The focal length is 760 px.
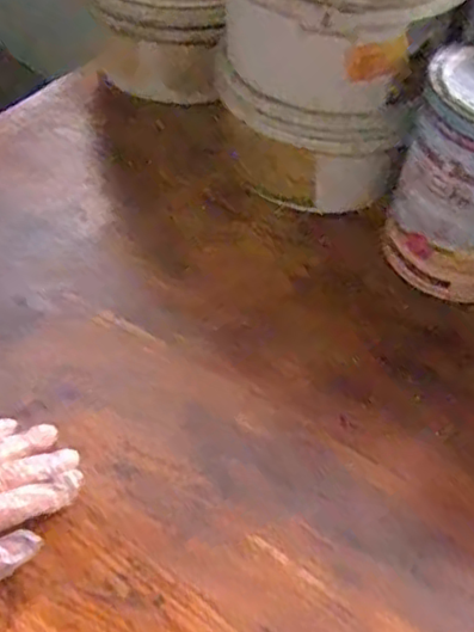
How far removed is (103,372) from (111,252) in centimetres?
12.4

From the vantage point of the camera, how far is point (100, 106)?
76.5 centimetres

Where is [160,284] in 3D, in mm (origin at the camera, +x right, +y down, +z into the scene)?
(-63, -27, 629)

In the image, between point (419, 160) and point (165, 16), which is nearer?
point (419, 160)

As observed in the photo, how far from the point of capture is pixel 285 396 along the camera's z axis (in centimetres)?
58.0

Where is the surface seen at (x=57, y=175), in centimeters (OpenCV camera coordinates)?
(-16.7, -13.3, 70.5)

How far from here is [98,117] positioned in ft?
2.478

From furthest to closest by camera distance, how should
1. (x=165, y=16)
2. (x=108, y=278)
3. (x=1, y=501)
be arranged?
(x=165, y=16) → (x=108, y=278) → (x=1, y=501)

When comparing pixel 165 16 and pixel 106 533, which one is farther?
pixel 165 16

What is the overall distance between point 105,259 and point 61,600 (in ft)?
0.924

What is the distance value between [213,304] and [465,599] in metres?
0.285

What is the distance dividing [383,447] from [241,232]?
0.758 feet

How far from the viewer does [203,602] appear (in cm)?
47.2

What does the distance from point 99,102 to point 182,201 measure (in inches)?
6.57

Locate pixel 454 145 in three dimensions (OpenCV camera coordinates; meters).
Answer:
(0.159, -0.125, 0.542)

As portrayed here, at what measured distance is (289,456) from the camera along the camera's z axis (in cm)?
54.7

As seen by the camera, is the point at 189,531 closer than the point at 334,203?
Yes

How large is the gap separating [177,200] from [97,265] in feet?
0.339

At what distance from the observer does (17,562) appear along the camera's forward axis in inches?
18.20

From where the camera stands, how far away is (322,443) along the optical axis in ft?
1.827

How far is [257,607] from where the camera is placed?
0.474 meters

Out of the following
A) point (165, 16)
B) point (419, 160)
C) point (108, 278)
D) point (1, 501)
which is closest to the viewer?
point (1, 501)

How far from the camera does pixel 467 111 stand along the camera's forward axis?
525 millimetres
